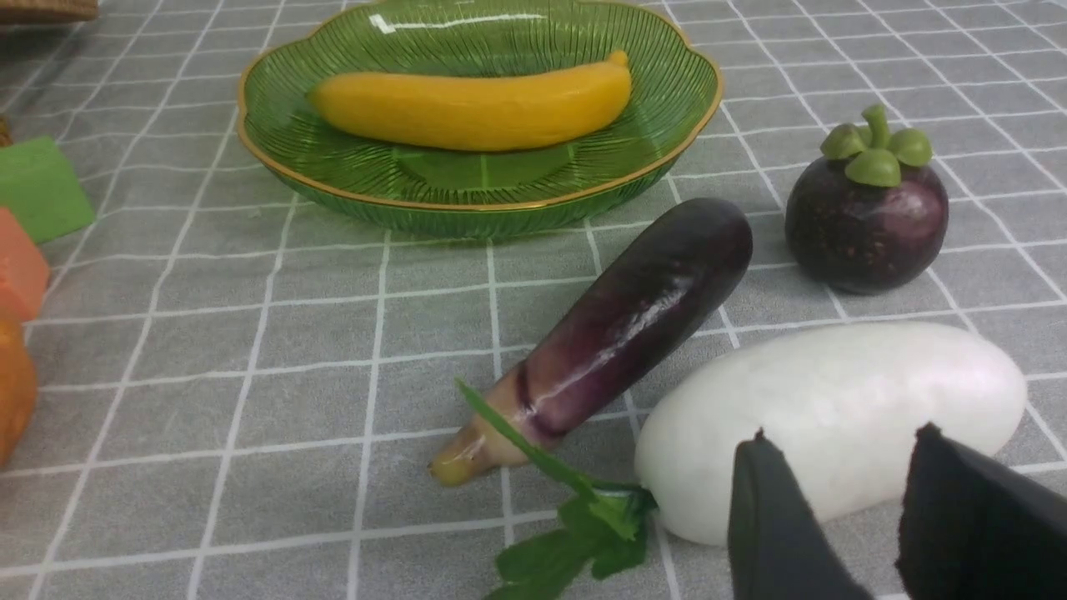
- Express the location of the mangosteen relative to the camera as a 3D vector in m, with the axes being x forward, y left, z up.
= (0.297, -0.124, 0.038)
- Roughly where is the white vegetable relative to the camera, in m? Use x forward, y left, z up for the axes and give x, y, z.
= (0.212, -0.079, -0.029)
